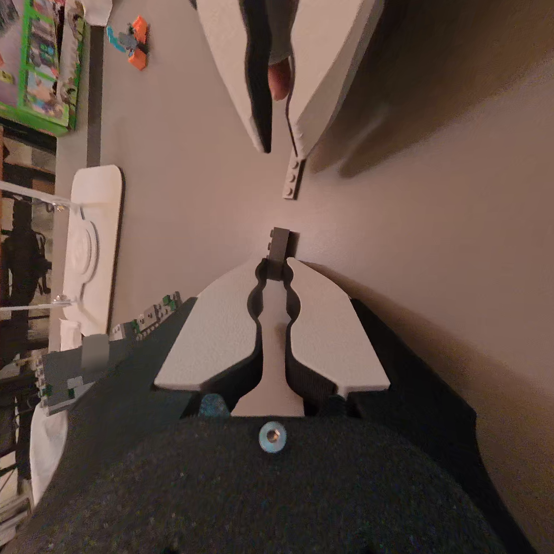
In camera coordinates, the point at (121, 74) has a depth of 27.6 cm.
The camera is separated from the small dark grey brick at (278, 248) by 14.1 cm.
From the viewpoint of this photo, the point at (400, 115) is 11.4 cm away.
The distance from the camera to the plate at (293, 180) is 14.4 cm.
